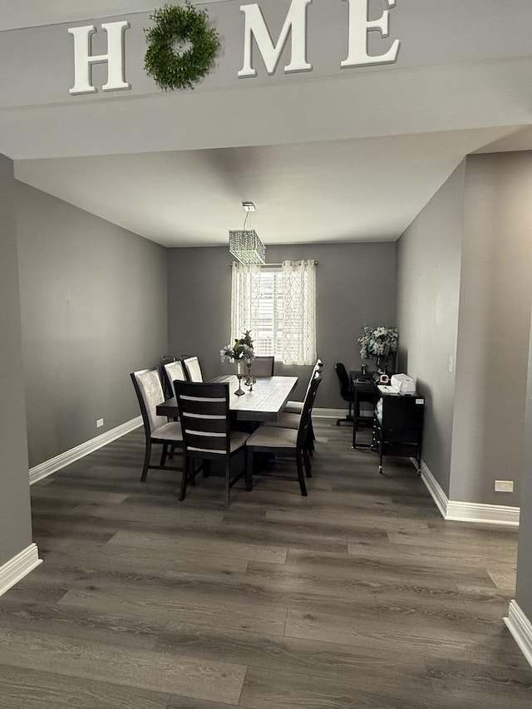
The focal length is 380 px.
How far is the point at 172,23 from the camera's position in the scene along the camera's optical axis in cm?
152

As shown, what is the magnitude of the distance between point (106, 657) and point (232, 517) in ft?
4.16

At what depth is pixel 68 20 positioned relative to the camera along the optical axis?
171 cm

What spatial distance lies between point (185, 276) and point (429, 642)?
5.61 meters

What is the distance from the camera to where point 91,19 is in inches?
67.5

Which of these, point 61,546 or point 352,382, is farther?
point 352,382

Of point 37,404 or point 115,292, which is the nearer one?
point 37,404

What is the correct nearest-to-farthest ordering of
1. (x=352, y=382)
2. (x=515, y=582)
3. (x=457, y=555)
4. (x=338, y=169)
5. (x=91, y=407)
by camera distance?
(x=515, y=582)
(x=457, y=555)
(x=338, y=169)
(x=91, y=407)
(x=352, y=382)

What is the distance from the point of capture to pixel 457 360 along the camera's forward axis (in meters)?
2.79

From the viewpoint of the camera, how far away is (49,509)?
2.95 meters

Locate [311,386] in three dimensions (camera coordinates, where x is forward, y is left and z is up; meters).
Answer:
(3.28, -0.39, -0.28)

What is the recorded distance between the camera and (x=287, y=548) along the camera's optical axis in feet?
8.01

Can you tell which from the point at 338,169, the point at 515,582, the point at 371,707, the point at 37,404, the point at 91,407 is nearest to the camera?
the point at 371,707

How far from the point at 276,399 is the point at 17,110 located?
2662 millimetres

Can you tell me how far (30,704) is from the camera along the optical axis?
1.45 m

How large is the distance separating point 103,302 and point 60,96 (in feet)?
10.1

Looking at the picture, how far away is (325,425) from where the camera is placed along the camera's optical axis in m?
5.49

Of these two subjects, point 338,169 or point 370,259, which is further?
point 370,259

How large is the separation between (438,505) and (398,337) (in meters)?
2.66

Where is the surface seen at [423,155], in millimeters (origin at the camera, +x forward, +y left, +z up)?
(2719, -1114, 1411)

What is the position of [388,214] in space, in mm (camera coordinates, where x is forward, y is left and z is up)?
(4254, -1357, 1545)

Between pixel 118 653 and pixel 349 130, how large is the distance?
2500mm

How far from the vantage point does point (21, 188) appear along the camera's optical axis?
11.0 ft
